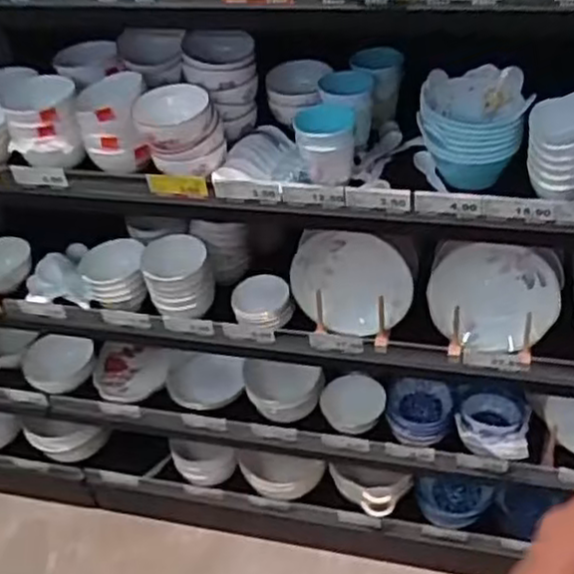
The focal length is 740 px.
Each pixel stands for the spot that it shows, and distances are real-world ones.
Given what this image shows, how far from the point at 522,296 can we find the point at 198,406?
68.6 centimetres

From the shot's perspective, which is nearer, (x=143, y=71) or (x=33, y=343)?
(x=143, y=71)

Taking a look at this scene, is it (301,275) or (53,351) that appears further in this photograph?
(53,351)

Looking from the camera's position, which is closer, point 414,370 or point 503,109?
point 503,109

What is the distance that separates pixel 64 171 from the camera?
1153mm

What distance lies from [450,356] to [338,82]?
18.87 inches

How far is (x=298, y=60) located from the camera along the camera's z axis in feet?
4.16

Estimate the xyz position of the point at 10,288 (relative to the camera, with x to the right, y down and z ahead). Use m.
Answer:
(-0.528, 0.002, 1.452)

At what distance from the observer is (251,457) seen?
1.57 m

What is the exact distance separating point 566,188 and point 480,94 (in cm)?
22.4

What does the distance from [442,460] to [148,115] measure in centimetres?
81.5

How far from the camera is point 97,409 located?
1.58 m

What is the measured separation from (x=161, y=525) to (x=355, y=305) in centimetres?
90.8

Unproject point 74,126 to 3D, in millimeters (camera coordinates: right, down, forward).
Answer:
(-317, -241, 1116)

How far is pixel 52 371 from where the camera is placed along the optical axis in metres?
1.61

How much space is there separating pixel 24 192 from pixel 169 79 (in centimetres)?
29.1

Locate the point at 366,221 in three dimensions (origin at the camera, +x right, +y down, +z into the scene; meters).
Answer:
(0.115, -0.094, 1.063)

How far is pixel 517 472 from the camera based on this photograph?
4.490ft

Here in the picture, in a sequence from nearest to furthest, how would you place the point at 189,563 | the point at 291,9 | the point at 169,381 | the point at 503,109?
1. the point at 291,9
2. the point at 503,109
3. the point at 169,381
4. the point at 189,563

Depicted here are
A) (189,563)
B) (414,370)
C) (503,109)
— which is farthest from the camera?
(189,563)

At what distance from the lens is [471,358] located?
1214 millimetres

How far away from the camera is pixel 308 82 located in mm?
1272

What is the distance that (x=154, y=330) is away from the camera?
1336mm
